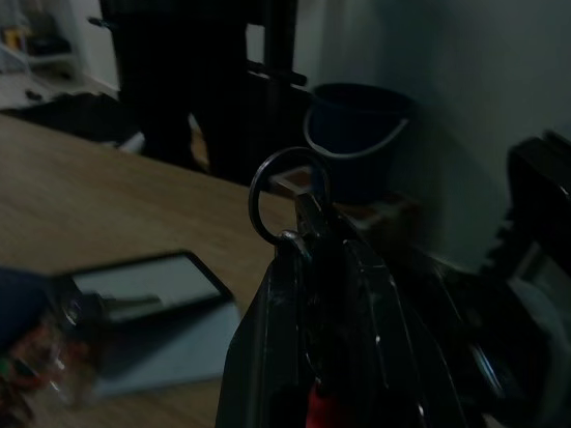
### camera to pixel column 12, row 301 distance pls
around 267 mm

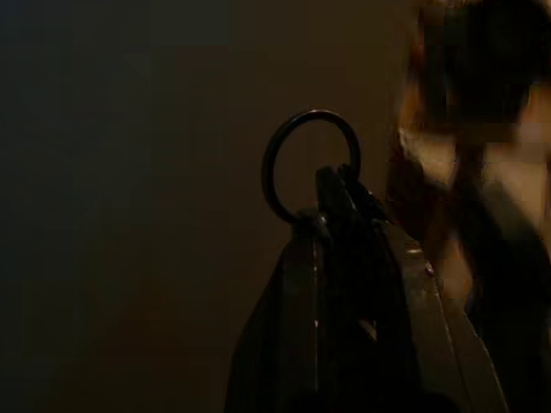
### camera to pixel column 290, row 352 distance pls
around 72 mm

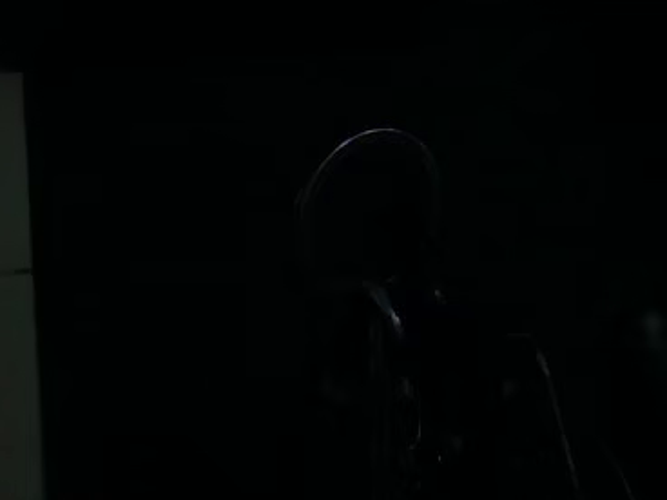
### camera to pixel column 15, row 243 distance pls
around 604 mm

